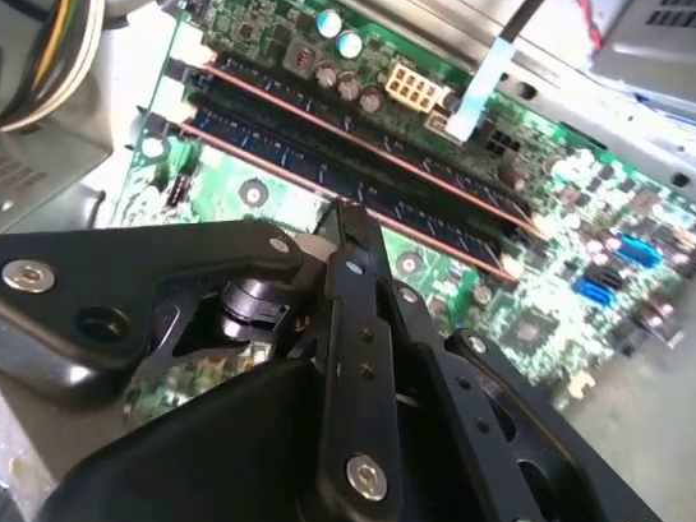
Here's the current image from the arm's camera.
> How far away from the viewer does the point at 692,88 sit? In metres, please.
Roughly 0.149m.
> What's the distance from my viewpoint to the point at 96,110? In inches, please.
Roughly 7.8in.
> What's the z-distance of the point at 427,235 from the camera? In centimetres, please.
Roughly 19.3cm.
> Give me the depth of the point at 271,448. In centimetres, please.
Roughly 6.8cm.
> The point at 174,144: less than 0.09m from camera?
No.
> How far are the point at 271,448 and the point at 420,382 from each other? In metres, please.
Roughly 0.036m.
